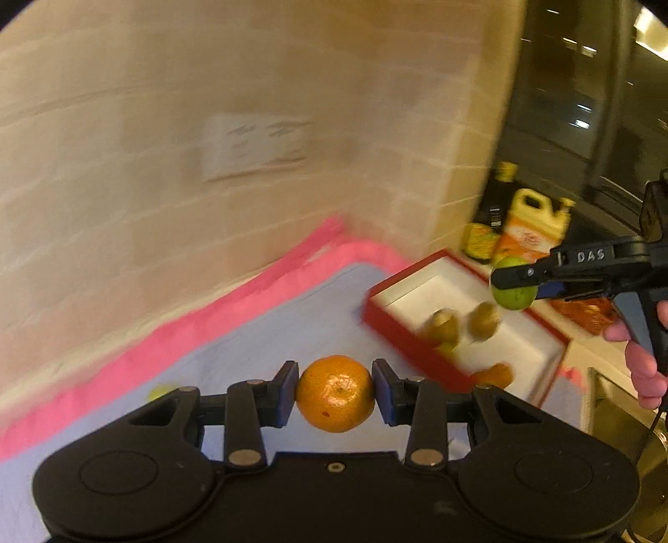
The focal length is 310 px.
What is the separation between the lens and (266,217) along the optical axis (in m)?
0.479

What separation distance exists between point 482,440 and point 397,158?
526mm

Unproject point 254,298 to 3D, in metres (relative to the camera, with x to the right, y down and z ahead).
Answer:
(-0.127, 0.011, 0.484)

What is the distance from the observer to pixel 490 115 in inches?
19.44

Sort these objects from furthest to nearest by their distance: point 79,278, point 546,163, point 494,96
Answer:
1. point 546,163
2. point 494,96
3. point 79,278

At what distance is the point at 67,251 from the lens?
25.1 centimetres

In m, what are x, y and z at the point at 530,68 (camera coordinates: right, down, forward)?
(0.467, -0.530, 0.493)

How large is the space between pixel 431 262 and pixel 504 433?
1.701 ft

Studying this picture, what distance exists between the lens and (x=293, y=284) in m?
0.525

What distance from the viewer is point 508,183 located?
24.70 inches

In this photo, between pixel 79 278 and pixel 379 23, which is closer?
pixel 79 278

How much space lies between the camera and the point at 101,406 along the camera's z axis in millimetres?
285

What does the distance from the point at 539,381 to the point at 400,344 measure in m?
0.249

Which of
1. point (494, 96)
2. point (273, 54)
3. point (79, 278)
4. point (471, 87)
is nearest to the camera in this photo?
point (79, 278)

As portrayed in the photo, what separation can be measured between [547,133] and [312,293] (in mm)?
658

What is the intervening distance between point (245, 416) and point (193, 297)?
1.333 feet

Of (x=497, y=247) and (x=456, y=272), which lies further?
(x=497, y=247)

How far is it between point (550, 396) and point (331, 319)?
38.5 centimetres

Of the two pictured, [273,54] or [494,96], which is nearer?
[273,54]

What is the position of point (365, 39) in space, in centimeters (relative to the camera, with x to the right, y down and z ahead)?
(5.1, -43.4, 40.9)

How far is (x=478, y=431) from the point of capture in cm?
7.5

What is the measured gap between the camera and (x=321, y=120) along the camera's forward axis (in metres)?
0.453

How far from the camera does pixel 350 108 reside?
48.7 cm
